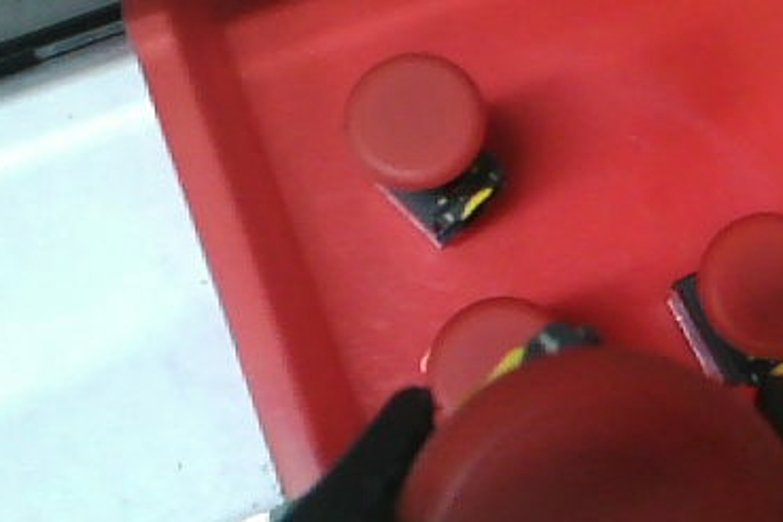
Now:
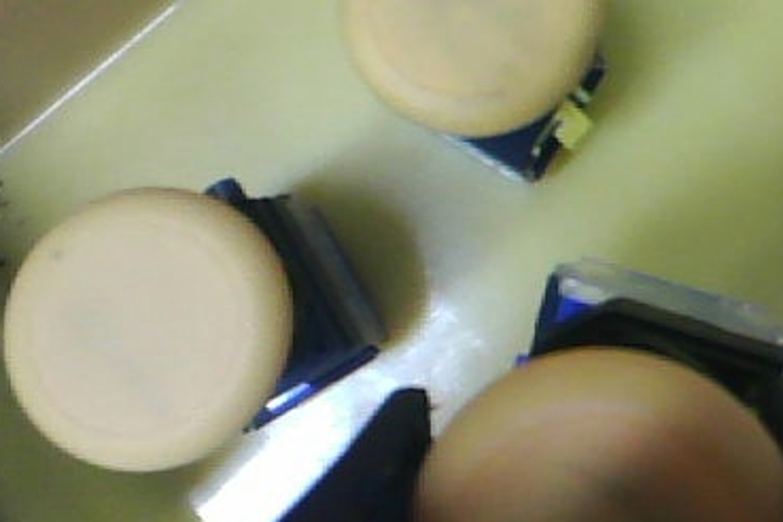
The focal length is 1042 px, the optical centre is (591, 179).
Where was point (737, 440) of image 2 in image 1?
moved
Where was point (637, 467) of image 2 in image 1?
moved
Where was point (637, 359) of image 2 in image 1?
moved
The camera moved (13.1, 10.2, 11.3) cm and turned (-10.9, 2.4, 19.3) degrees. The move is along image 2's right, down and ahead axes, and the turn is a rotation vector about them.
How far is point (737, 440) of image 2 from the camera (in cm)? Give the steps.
Same point in image 1: it moved, so can't triangulate
Depth: about 9.2 cm
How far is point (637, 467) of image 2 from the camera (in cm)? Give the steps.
Same point in image 1: it moved, so can't triangulate
Depth: about 8.9 cm
